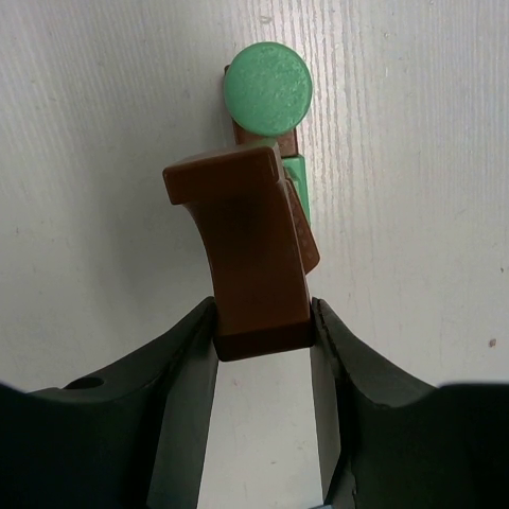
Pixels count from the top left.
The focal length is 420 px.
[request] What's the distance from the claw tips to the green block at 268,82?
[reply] Approx. 7.6 centimetres
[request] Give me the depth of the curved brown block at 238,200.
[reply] Approx. 12.1 centimetres
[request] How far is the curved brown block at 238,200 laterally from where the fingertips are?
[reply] 0.7 centimetres left
